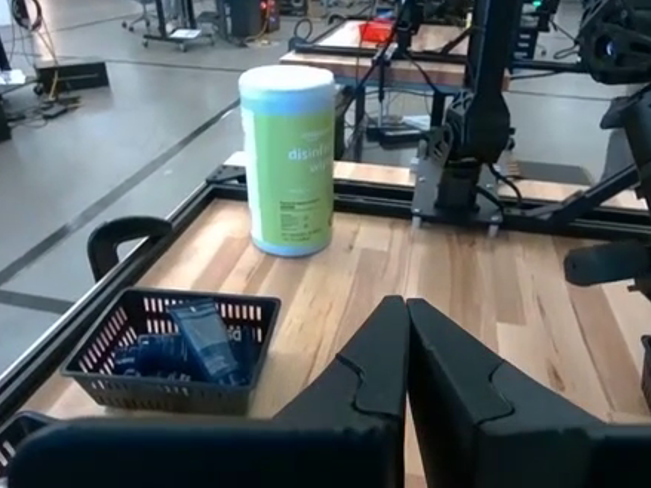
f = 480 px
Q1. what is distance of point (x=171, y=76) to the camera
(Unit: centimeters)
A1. 476.2 centimeters

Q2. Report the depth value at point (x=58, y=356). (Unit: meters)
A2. 0.466 meters

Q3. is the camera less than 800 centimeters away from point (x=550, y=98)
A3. Yep

